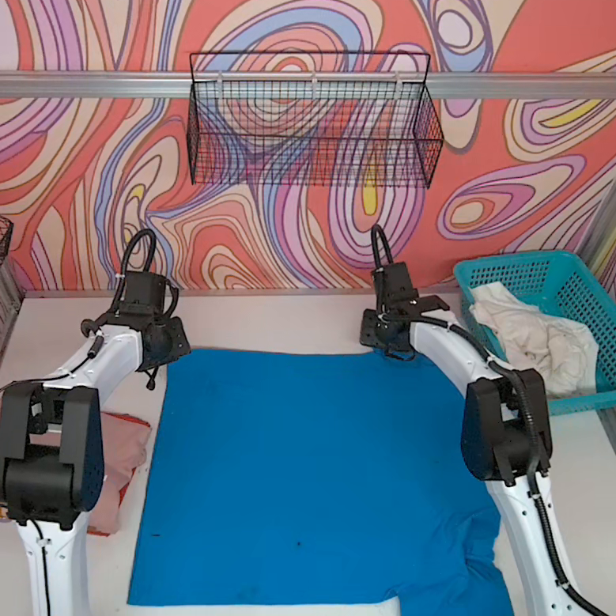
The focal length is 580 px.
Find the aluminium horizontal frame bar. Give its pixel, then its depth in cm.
(188, 85), 89.3 cm
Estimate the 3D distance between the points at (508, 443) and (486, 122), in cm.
60.1
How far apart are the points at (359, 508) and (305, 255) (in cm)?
55.0
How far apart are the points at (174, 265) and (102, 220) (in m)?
0.172
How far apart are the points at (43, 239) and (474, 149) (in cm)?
85.4
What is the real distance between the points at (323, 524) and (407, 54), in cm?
75.8
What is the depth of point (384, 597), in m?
0.836
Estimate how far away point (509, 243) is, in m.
1.206
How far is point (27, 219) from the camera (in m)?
1.136
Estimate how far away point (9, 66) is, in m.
0.918
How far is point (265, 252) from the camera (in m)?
1.219
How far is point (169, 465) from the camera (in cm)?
97.6
